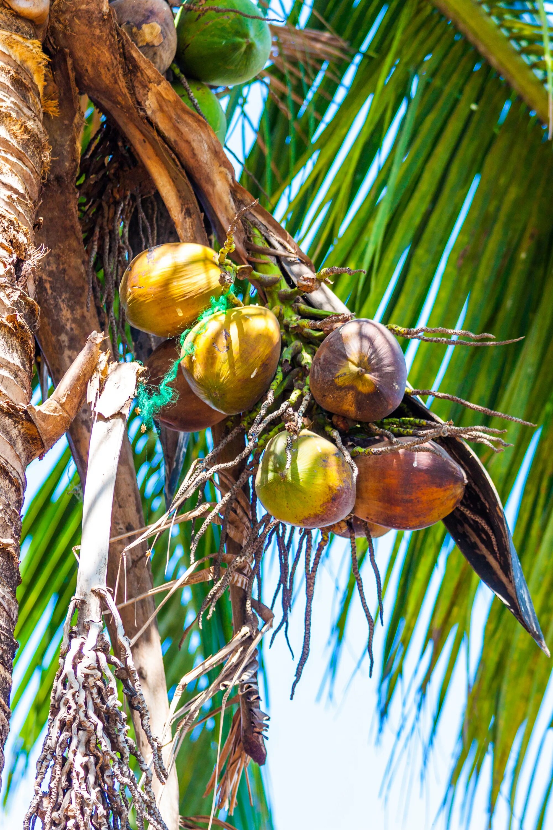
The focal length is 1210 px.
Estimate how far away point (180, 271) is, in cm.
240.1
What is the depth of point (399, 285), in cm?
330.5
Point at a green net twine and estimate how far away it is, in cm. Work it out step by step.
Pixel: (164, 388)
Opposite edges: (143, 431), (229, 291)
Size in pixels = √((229 − 143)² + (431 − 291)²) = 164 px
Actual size ≈ 33.2 cm
Distance = focal length × actual size ÷ size in pixels = 1210 × 33.2 ÷ 164 = 245.0 cm
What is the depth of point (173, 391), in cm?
247.8
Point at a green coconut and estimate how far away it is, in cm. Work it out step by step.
Pixel: (305, 481)
Opposite edges: (263, 456), (351, 510)
Size in pixels = √((351 − 263)² + (510 − 456)²) = 103 px
Actual size ≈ 19.3 cm
Distance = focal length × actual size ÷ size in pixels = 1210 × 19.3 ÷ 103 = 226.7 cm
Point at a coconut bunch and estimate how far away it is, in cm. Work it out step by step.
Pixel: (288, 416)
Opposite edges: (153, 250), (385, 532)
Size in pixels = √((385 − 153)² + (532 − 250)²) = 365 px
Actual size ≈ 71.2 cm
Distance = focal length × actual size ÷ size in pixels = 1210 × 71.2 ÷ 365 = 236.0 cm
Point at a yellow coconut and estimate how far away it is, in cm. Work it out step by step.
Pixel: (232, 357)
Opposite edges: (206, 402), (263, 306)
Size in pixels = √((263 − 206)² + (402 − 306)²) = 112 px
Actual size ≈ 21.6 cm
Distance = focal length × actual size ÷ size in pixels = 1210 × 21.6 ÷ 112 = 233.4 cm
